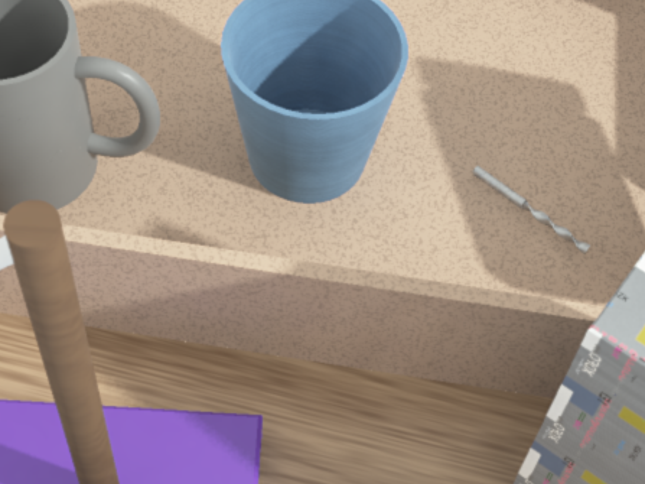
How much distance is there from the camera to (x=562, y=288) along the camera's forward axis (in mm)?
600

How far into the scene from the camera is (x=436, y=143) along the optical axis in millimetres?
644

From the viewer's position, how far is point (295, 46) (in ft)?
2.012

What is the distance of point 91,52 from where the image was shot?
665 millimetres

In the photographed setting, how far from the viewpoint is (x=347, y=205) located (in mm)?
619

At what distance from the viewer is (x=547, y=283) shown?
1.971 ft

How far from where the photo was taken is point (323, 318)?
21.22 inches
